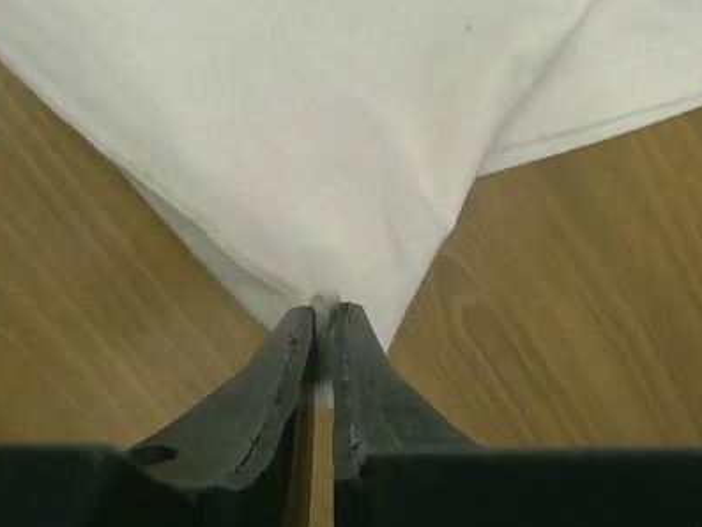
the point at [267, 418]-to-point at [27, 349] depth gap:
17 cm
the point at [179, 23]-to-point at [669, 149] depth gap:
5 cm
the point at [190, 269] / the cloth located at [313, 13] distance:
10 cm
depth reading for the point at [190, 269]:
26 cm
